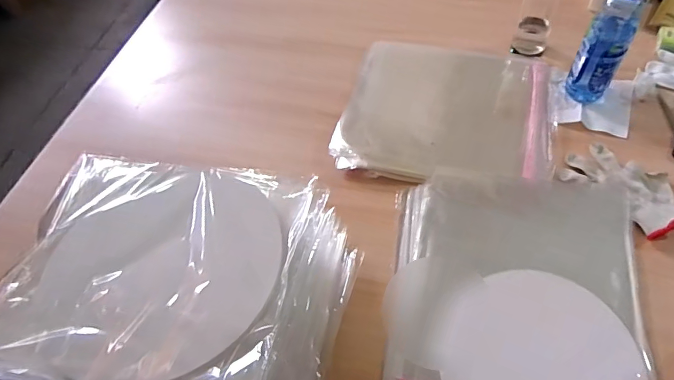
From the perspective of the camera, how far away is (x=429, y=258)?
584 mm

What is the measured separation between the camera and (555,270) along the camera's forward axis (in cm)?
54.8

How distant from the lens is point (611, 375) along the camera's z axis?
0.447 meters

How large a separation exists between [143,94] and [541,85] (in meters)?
0.764

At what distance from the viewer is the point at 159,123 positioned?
2.890ft

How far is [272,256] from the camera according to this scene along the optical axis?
423 mm

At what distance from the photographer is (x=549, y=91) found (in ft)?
2.358

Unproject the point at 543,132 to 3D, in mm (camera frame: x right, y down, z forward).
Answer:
(345, -94, 663)

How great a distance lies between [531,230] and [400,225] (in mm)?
193

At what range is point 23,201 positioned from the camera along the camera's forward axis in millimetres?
747

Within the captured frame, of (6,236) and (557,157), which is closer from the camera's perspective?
(557,157)

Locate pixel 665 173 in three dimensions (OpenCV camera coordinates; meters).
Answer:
(0.501, -0.025, 0.586)

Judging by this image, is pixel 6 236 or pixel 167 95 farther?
pixel 167 95

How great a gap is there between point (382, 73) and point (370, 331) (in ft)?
1.564

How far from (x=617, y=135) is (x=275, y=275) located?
2.009 feet

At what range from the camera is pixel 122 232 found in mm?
460

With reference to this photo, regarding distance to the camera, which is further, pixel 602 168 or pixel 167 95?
pixel 167 95

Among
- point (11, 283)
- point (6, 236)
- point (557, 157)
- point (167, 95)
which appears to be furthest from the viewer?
point (167, 95)

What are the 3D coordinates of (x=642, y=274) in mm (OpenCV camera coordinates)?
(414, 114, 514)

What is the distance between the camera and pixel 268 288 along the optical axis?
1.323 ft

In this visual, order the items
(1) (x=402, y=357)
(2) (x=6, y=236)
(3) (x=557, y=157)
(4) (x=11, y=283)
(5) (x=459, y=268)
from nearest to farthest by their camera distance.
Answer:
(4) (x=11, y=283) < (1) (x=402, y=357) < (5) (x=459, y=268) < (3) (x=557, y=157) < (2) (x=6, y=236)

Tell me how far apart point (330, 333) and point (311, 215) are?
0.566 feet

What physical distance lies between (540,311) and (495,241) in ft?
0.373
